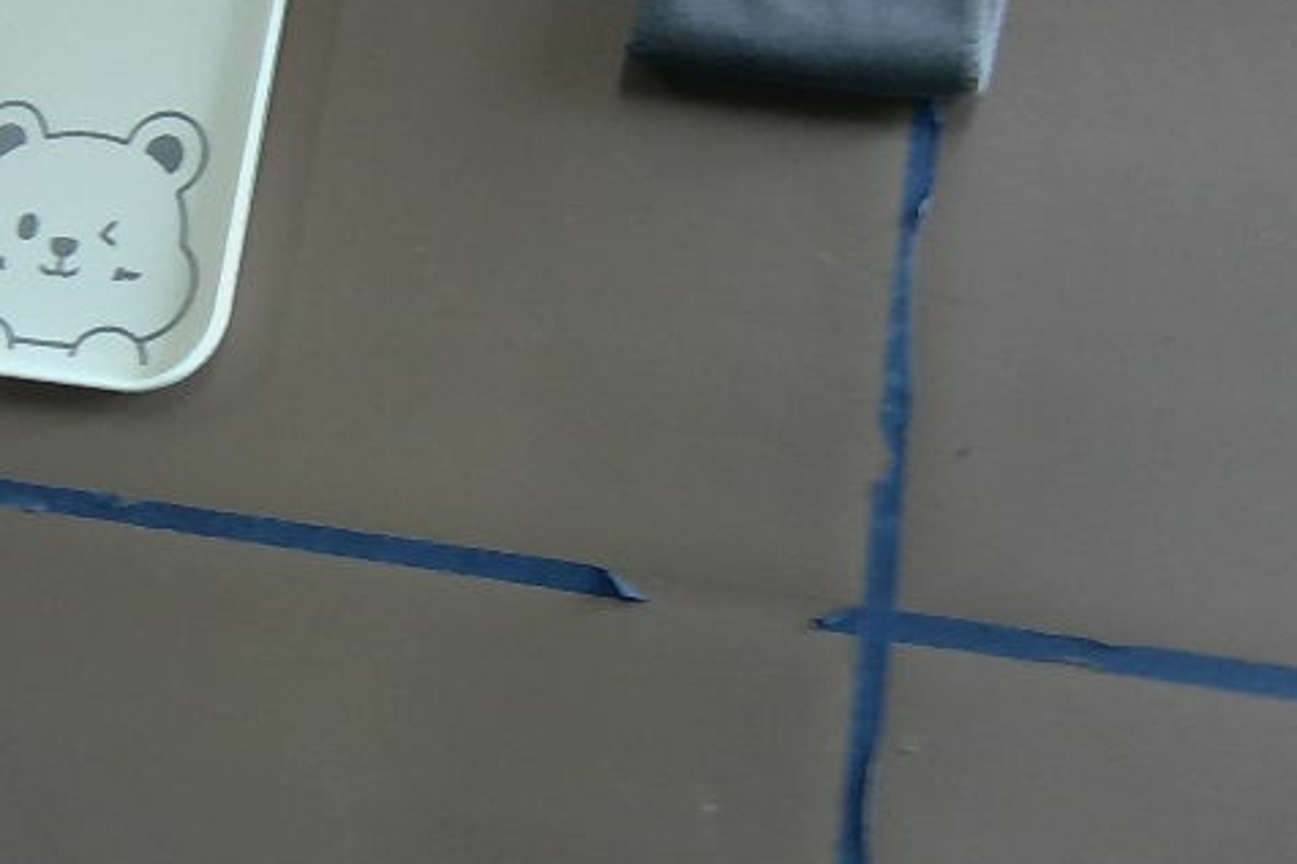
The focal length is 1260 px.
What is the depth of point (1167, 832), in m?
0.370
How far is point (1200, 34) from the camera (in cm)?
41.4
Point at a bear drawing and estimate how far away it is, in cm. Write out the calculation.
Location: (64, 254)
Edges: (57, 347), (72, 132)
Apparent size = √((72 − 57)² + (347 − 132)²) = 216 px
Actual size ≈ 8.5 cm
Depth = focal length × actual size ÷ apparent size = 1260 × 8.5 ÷ 216 = 49.6 cm
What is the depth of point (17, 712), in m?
0.445
